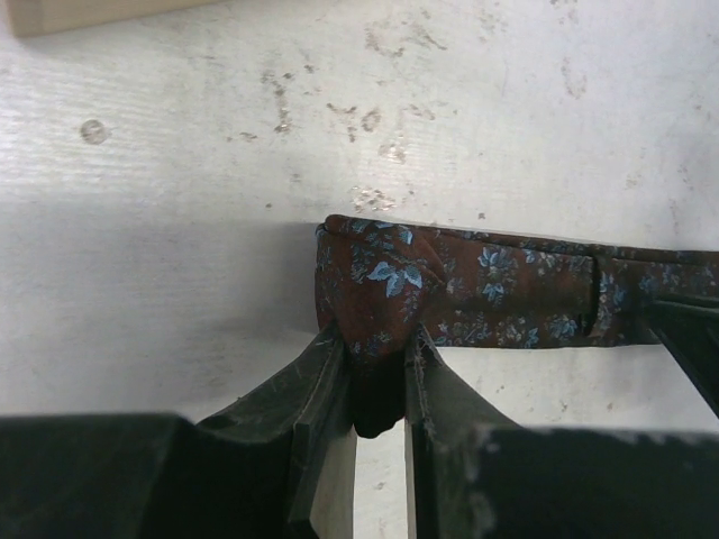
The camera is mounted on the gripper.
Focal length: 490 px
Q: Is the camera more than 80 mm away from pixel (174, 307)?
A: yes
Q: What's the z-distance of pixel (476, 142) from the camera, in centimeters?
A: about 23.3 cm
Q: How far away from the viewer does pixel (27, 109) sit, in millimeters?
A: about 143 mm
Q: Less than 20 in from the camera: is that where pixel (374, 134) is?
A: yes
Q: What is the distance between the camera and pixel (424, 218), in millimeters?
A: about 222 mm
